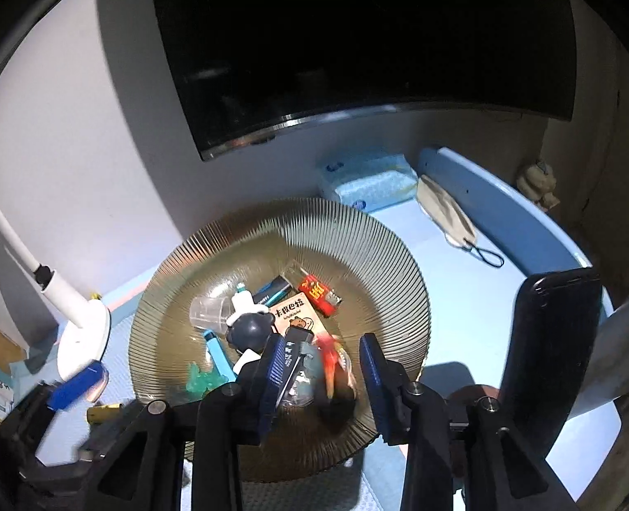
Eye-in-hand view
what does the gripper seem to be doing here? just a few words reaching into a bowl of small items
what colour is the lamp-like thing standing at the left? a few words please mostly white
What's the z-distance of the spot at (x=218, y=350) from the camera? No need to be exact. Roughly 22 cm.
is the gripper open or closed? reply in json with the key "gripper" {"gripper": "open"}
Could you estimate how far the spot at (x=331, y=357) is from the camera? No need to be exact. Roughly 20 cm.
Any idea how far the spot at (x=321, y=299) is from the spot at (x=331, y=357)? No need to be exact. Roughly 7 cm.
